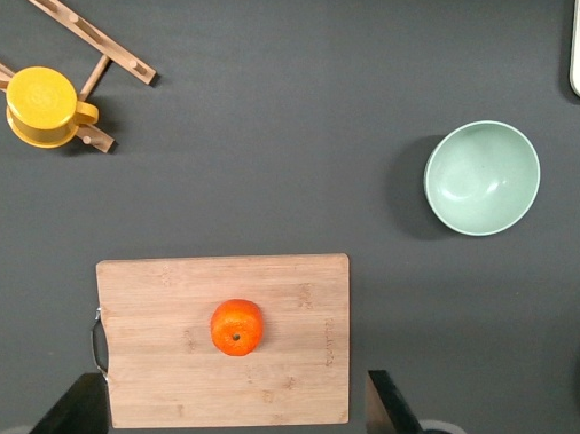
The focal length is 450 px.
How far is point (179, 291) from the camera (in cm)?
58.6
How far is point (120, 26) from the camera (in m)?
0.55
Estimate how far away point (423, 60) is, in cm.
54.8
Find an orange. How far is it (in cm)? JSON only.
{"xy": [236, 326], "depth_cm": 53.3}
